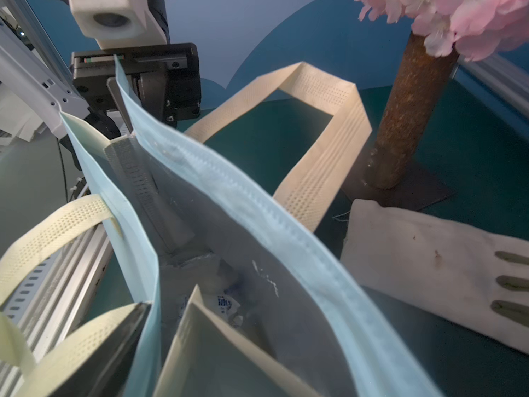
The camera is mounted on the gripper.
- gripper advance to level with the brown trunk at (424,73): 0.225 meters
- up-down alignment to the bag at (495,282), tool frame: down 0.139 meters
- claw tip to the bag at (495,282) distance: 0.369 meters
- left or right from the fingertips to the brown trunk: right
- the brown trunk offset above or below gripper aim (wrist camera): up 0.070 meters
